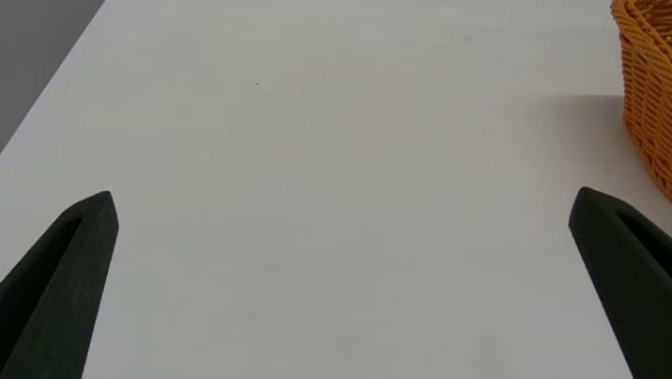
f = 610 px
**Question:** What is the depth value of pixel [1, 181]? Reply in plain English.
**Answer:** The camera is separated from pixel [1, 181] by 0.410 m.

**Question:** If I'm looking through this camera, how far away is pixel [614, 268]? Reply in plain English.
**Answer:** The estimated depth of pixel [614, 268] from the camera is 0.109 m.

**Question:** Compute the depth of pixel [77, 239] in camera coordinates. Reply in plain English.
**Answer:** From where the picture was taken, pixel [77, 239] is about 0.098 m away.

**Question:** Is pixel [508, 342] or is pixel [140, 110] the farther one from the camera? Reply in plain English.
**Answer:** Comparing how far pixel [508, 342] and pixel [140, 110] are from the camera, the farther is pixel [140, 110].

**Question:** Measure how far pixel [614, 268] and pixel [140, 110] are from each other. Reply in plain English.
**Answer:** Taking depth into account, pixel [614, 268] and pixel [140, 110] are 0.432 m apart.

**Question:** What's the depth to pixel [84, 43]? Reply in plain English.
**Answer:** Seen from the camera, pixel [84, 43] lies at a depth of 0.556 m.

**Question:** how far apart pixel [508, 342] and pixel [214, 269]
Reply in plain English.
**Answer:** The straight-line distance between pixel [508, 342] and pixel [214, 269] is 0.174 m.

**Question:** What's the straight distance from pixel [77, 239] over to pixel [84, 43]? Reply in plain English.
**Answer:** The 3D distance between pixel [77, 239] and pixel [84, 43] comes to 0.515 m.

